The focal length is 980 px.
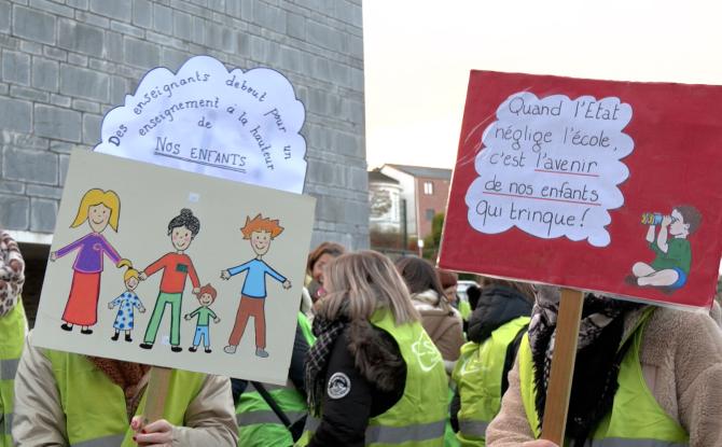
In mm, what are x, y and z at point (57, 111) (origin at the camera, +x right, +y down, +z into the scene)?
(-2653, -980, 8586)

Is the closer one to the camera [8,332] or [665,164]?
[665,164]

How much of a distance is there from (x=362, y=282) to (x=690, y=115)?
205 centimetres

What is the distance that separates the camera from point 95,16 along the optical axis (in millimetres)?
9031

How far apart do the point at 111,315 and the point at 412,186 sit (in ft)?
245

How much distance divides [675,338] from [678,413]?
19 cm

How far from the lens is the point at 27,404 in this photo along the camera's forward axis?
10.2 feet

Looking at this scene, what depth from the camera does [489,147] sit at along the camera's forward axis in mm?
2791

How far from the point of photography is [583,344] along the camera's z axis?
2.76 metres

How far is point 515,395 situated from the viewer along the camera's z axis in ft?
9.79

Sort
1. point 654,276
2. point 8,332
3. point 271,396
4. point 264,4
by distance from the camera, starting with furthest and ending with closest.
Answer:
point 264,4, point 271,396, point 8,332, point 654,276

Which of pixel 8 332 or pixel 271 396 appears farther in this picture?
pixel 271 396

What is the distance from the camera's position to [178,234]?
301cm

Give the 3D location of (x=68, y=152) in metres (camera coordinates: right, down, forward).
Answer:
(-2.59, -0.63, 8.68)

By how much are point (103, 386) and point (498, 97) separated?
155 centimetres

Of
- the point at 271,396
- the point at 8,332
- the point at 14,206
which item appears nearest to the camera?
the point at 8,332

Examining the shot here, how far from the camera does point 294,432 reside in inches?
184

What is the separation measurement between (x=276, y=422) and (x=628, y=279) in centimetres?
257

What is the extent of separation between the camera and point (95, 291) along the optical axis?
2926 mm

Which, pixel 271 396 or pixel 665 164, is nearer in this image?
pixel 665 164

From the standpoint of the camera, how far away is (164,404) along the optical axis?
3.10m

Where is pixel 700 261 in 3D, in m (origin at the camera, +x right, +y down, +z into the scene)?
(0.88, 0.10, 2.55)

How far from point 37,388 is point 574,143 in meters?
1.83
